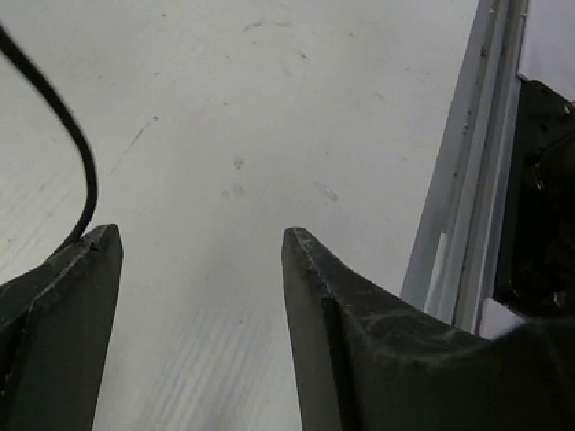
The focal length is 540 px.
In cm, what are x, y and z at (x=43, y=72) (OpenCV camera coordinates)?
(-11.8, -7.0, 24.5)

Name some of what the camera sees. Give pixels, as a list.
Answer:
- thin black cord (8, 50)

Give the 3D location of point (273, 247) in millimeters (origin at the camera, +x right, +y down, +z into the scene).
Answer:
(-7, 15, 266)

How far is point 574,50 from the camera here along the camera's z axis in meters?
0.498

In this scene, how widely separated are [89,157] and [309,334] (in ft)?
0.536

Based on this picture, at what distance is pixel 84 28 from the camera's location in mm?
267

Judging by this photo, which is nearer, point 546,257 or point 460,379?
point 460,379

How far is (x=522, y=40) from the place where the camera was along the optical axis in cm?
46.9

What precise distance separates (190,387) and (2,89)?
6.20 inches

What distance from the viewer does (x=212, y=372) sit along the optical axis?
8.87 inches

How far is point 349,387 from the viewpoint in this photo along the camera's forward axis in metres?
0.082

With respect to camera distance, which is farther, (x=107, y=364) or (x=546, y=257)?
(x=546, y=257)

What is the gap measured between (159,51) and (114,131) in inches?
2.41

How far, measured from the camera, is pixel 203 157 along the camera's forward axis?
0.268 meters

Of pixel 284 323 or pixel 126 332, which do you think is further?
pixel 284 323

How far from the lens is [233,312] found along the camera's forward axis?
9.51 inches

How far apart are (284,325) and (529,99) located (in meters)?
0.283

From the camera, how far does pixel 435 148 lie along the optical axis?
13.97 inches
